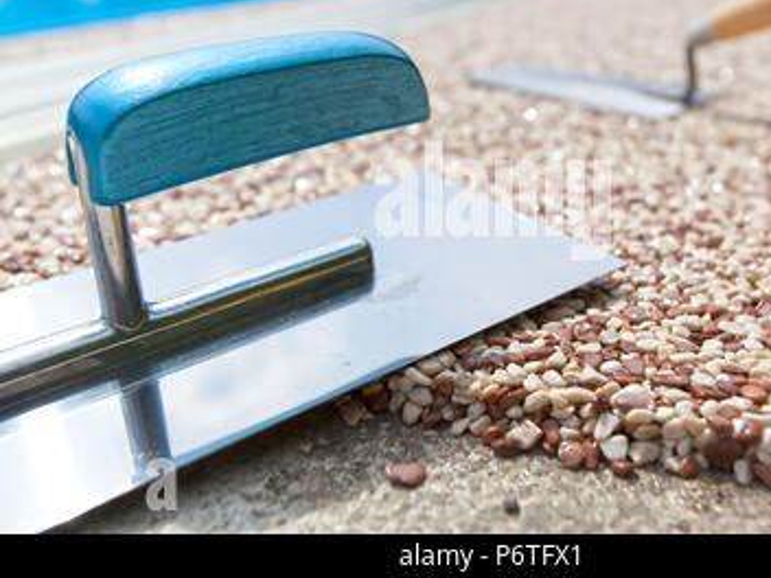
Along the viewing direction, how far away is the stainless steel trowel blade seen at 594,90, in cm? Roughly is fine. 78 centimetres.
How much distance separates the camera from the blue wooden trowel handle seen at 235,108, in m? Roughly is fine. 0.43 metres.
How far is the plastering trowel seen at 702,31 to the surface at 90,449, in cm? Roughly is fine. 47 centimetres.
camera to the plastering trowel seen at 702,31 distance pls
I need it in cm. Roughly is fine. 74 centimetres.
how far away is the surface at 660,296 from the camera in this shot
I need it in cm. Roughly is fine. 51 centimetres.
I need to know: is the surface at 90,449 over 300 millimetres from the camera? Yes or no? Yes.
